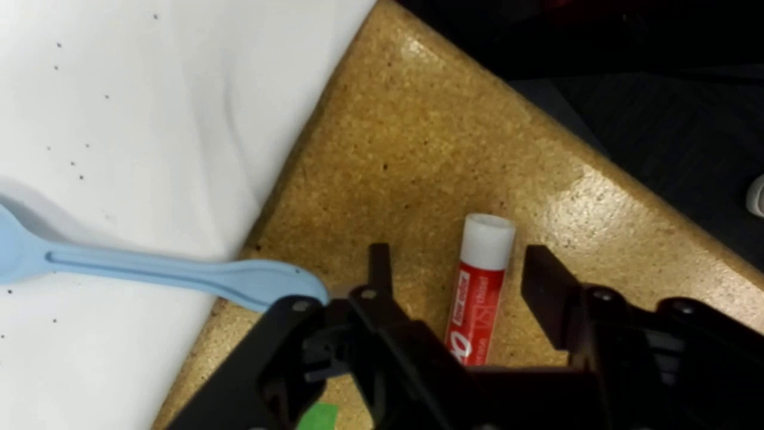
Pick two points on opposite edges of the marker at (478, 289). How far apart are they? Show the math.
Actual span ≈ 1.5 cm
Opposite edges: (455, 286), (499, 293)
Span in pixels = √((499 - 455)² + (293 - 286)²) = 45 px
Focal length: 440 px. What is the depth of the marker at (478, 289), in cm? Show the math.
Distance = focal length × actual span / span in pixels = 440 × 1.5 / 45 = 14.7 cm
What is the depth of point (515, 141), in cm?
15.3
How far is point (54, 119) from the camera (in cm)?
13.8
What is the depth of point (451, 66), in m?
0.143
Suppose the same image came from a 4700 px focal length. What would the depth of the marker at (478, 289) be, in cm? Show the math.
Distance = focal length × actual span / span in pixels = 4700 × 1.5 / 45 = 156.7 cm
